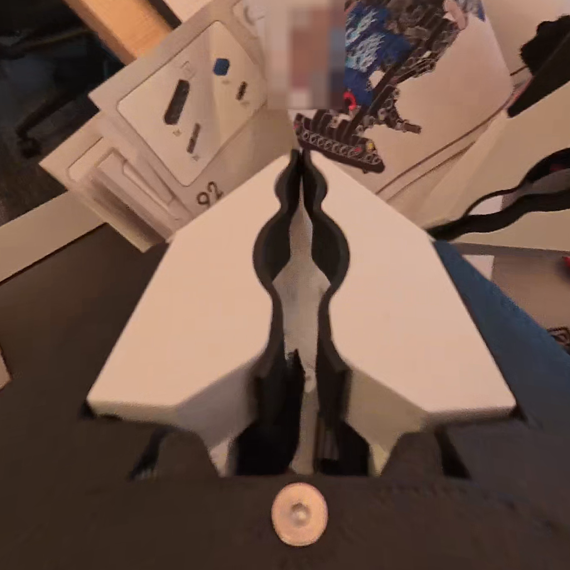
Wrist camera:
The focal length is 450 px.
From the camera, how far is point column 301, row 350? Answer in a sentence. The distance between the lens and point column 301, row 350 is 18.6 cm.
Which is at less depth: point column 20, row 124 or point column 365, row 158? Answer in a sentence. For point column 20, row 124 versus point column 365, row 158, closer to the camera is point column 365, row 158.
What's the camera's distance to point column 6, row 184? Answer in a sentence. Looking through the camera, point column 6, row 184 is about 144.6 cm away.
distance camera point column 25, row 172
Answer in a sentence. The scene depth at point column 25, row 172 is 146.2 cm.
